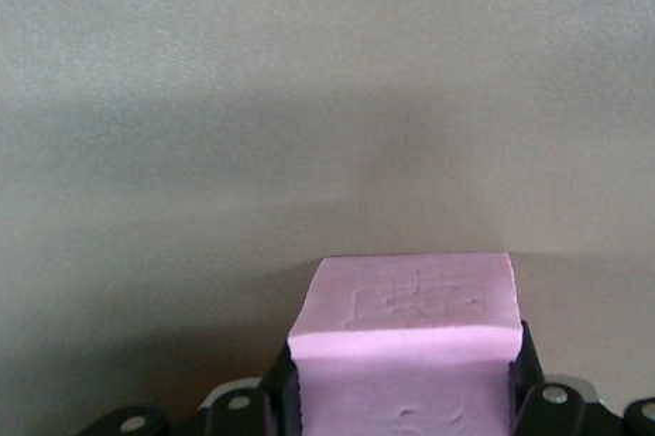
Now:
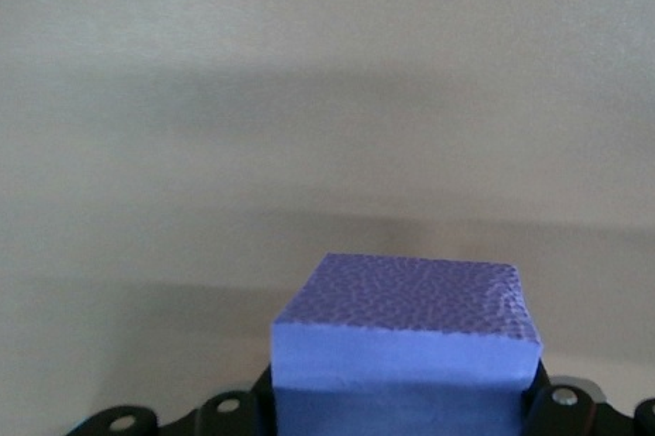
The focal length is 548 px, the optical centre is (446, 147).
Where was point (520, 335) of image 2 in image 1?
moved
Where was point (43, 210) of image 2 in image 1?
out of view
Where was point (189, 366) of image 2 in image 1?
[142, 335]
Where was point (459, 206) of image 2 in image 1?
[487, 46]
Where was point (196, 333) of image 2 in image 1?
[145, 287]
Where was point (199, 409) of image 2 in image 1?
on the gripper
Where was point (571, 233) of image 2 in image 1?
[645, 61]
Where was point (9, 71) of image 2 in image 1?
out of view
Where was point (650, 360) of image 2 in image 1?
out of view
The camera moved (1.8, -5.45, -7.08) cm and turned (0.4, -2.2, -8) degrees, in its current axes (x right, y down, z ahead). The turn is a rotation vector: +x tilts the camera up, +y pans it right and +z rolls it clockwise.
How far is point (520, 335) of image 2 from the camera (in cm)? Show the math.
Same point in image 1: it moved, so can't triangulate
Depth ≈ 11.9 cm
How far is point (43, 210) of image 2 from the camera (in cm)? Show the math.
Same point in image 1: out of view, so can't triangulate
Depth ≈ 25.8 cm
